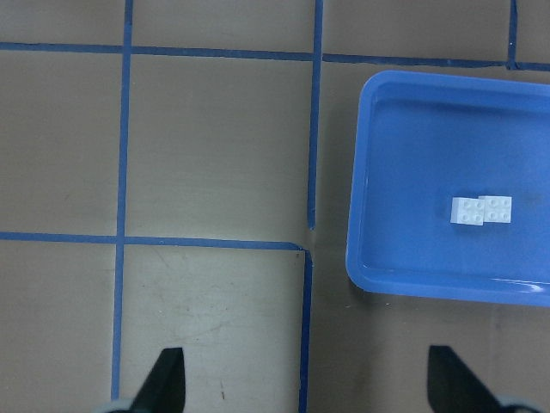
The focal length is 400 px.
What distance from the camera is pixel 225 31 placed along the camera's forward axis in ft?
1.657

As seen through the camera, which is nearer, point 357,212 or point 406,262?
point 357,212

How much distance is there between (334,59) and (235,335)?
1.224 feet

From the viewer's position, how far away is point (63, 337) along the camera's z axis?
0.509 meters

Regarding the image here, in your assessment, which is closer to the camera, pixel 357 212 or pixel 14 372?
pixel 357 212

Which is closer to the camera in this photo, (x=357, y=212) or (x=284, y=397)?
(x=357, y=212)

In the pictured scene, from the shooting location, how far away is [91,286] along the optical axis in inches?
20.01

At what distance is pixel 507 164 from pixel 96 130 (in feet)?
1.717

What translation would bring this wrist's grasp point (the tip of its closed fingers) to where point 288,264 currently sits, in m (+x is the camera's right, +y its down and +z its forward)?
(0.002, 0.014, 0.347)

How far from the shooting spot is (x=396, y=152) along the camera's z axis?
0.505 meters

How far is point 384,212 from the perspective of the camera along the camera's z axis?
50.6cm

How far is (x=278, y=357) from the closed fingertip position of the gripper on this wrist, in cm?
37.3

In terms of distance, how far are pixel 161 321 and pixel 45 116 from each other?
0.985 feet

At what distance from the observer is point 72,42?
0.505 m

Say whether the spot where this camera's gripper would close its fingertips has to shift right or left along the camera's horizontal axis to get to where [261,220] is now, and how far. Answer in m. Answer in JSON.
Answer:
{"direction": "left", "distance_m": 0.032}

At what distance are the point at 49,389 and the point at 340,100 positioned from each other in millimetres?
525

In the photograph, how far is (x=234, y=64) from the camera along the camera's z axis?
0.505 meters

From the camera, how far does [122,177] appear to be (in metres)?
0.507

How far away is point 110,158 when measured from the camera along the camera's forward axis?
1.663ft

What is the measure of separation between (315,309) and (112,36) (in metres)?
0.432

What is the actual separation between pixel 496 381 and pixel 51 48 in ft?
2.327

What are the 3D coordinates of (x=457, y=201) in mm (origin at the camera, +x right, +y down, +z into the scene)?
(222, -8, 491)

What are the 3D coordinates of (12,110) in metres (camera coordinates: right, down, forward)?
(-0.338, -0.125, 0.506)

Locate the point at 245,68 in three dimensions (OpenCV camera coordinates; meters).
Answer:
(-0.040, -0.177, 0.505)

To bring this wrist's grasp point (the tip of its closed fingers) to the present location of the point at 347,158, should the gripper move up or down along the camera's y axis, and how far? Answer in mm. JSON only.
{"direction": "up", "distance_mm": 120}
